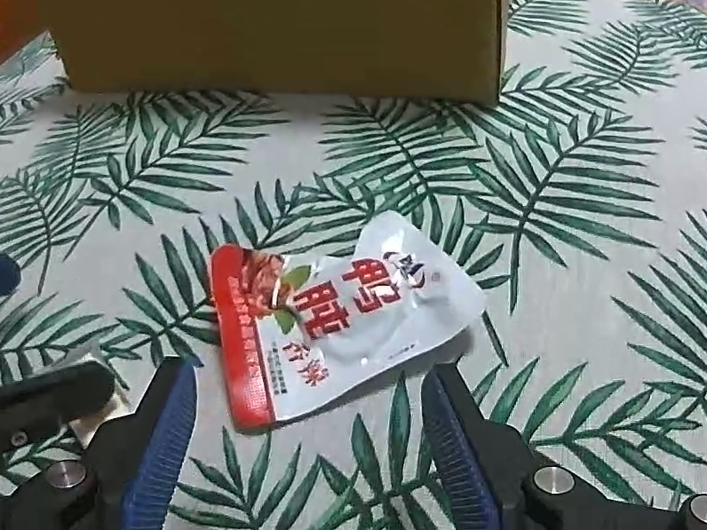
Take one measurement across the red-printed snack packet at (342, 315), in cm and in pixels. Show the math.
Real size ≈ 8.9 cm
Endpoints: (221, 341), (478, 288)
Size in pixels = √((478 − 221)² + (341 − 288)²) = 262 px
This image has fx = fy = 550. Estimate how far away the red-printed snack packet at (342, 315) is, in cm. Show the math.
Distance = focal length × real size / size in pixels = 550 × 8.9 / 262 = 18.7 cm
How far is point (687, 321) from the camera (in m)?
0.166
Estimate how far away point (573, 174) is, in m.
0.232
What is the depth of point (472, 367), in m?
0.174
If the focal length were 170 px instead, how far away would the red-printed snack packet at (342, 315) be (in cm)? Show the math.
Distance = focal length × real size / size in pixels = 170 × 8.9 / 262 = 5.8 cm
